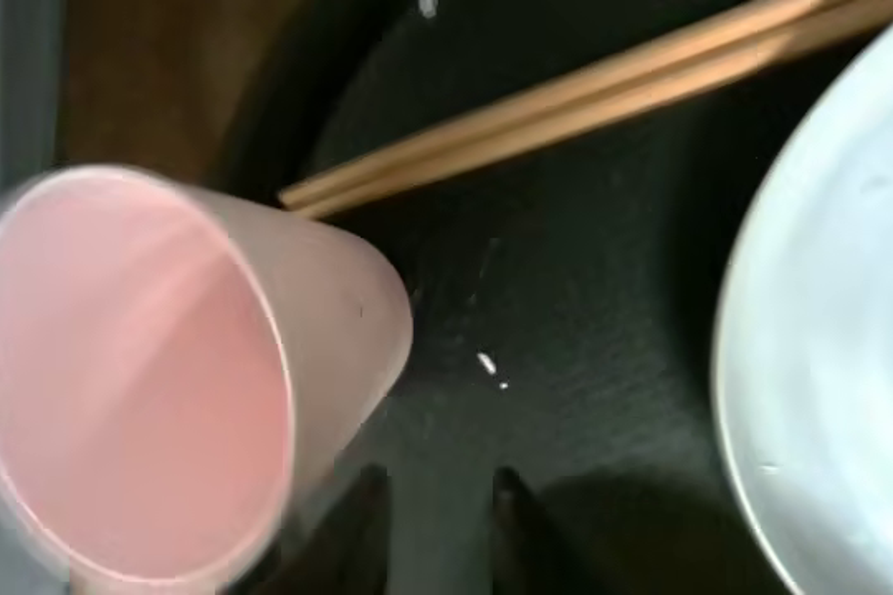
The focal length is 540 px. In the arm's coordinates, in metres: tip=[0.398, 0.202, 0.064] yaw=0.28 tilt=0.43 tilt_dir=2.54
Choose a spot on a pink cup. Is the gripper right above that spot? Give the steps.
Pink cup: pixel (96, 356)
Spot straight below the gripper: (501, 389)
Gap right in the picture ≈ -0.076 m
Gap up in the picture ≈ 0.020 m
Picture right, in the arm's axes = (cos(yaw), sin(yaw)) = (cos(0.28), sin(0.28)) = (0.961, 0.276)
Picture up, in the arm's axes = (-sin(yaw), cos(yaw)) = (-0.276, 0.961)
Move = gap right * picture right + gap up * picture up = -0.076 * (0.961, 0.276) + 0.020 * (-0.276, 0.961) = (-0.079, -0.002) m
Goal = tip + move = (0.398, 0.202) + (-0.079, -0.002) = (0.319, 0.200) m
Length of the move = sqrt((-0.079)^2 + (-0.002)^2) = 0.079 m
Lined up (within 0.02 m)? 0.079 >= 0.02, so no
